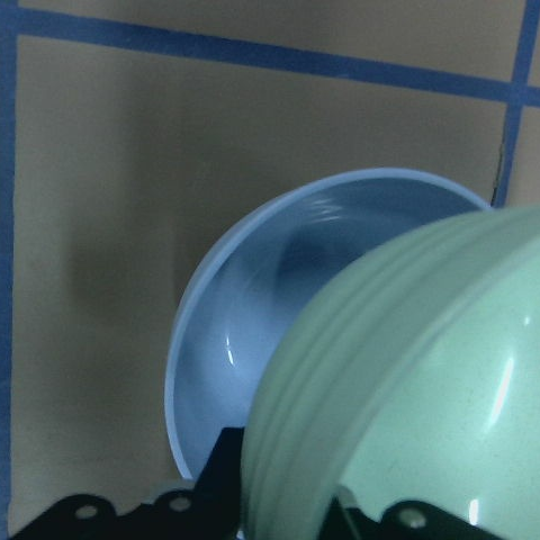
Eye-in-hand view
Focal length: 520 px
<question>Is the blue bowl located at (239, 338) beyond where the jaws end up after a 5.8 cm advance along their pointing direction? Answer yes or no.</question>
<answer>yes</answer>
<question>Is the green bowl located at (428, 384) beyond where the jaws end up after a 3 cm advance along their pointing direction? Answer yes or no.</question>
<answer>no</answer>
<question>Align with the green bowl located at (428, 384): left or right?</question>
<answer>right</answer>
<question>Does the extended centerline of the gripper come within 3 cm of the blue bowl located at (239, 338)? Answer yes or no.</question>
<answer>yes</answer>
